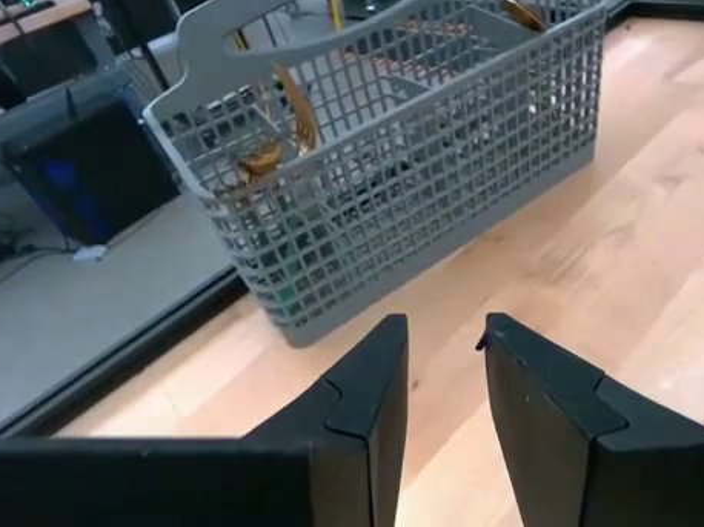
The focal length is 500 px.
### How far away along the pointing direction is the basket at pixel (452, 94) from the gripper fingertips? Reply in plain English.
Along the gripper's pointing direction, the basket at pixel (452, 94) lies ahead of the fingertips by 236 millimeters.

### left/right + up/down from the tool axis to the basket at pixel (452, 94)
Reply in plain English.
To face the basket at pixel (452, 94) head-on, the hand should translate 24 millimeters to the right and 44 millimeters up.

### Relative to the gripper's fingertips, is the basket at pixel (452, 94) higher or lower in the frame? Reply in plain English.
In the frame, the basket at pixel (452, 94) appears higher than the gripper's fingertips.

